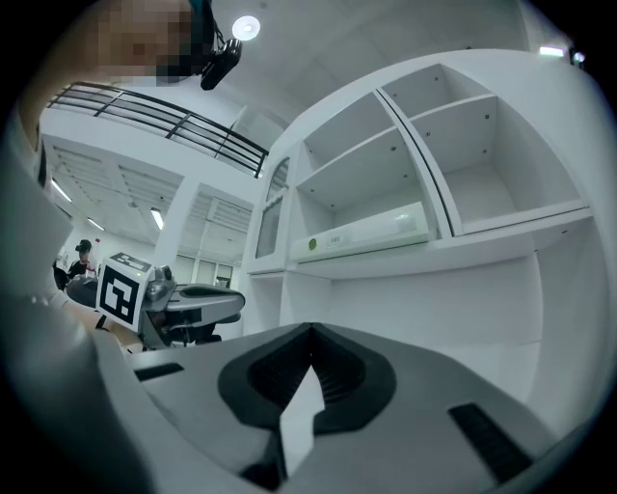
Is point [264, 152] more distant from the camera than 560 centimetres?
No
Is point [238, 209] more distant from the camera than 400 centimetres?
No
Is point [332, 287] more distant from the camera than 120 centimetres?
No
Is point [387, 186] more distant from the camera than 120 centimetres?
No
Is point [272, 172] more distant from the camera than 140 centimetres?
No
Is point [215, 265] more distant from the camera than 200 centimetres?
Yes
